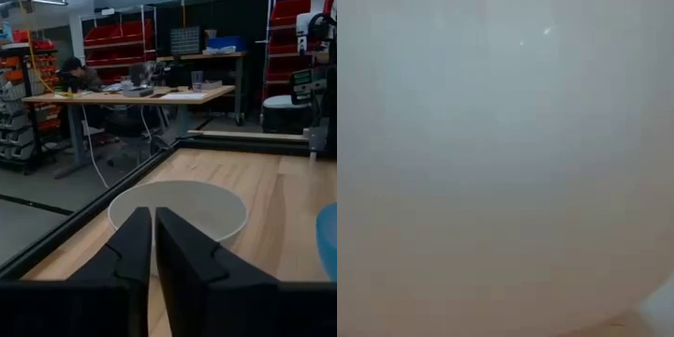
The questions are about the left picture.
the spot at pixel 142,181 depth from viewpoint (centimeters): 62.9
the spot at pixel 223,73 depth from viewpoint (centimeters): 436.1
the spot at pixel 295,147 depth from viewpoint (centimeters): 74.3
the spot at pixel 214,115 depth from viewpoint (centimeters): 472.1
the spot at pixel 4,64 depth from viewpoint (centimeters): 295.4
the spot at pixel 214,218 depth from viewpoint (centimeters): 42.5
